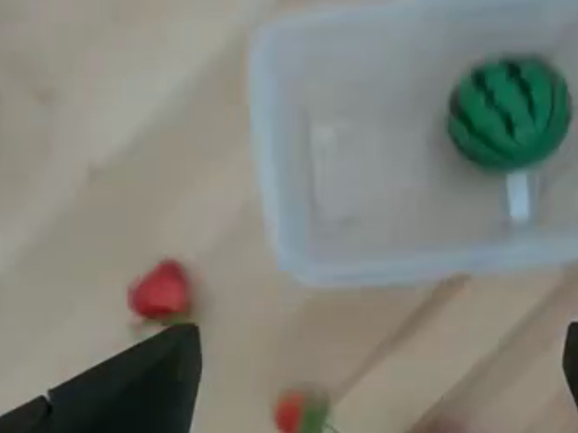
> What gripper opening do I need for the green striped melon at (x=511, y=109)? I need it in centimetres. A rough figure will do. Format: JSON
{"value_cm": 6}
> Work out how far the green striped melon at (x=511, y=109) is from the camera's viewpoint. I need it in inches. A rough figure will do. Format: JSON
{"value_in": 11}
